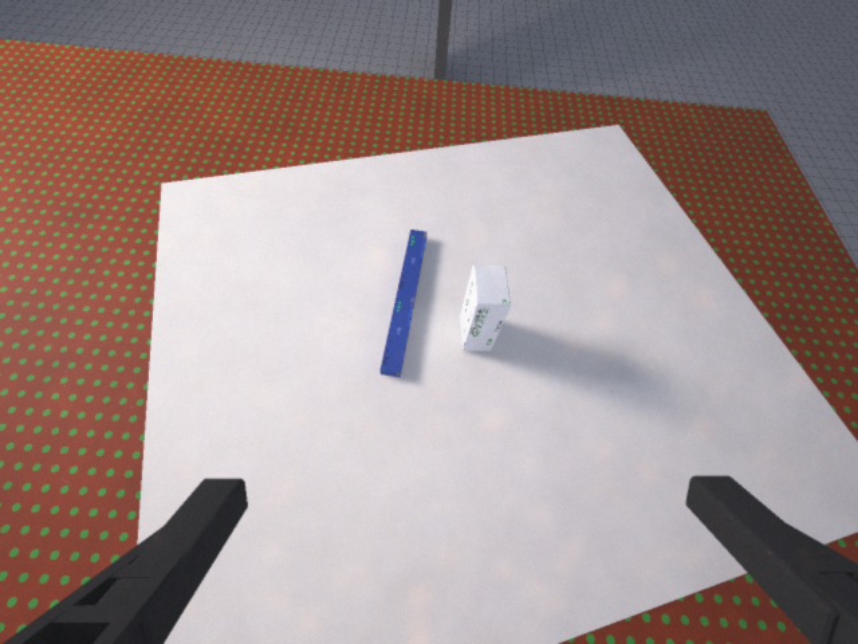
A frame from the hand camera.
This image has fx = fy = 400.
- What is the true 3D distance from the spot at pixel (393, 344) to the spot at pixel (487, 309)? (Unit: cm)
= 8.2
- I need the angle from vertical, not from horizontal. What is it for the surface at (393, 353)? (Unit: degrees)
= 90
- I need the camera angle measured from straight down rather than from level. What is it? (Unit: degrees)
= 29
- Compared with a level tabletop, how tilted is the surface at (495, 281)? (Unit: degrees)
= 0
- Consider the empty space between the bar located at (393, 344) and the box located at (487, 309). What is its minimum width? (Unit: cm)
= 3.9
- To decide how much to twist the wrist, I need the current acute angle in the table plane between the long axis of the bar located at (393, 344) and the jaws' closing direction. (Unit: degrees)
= 82
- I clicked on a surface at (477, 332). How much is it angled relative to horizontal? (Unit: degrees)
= 90
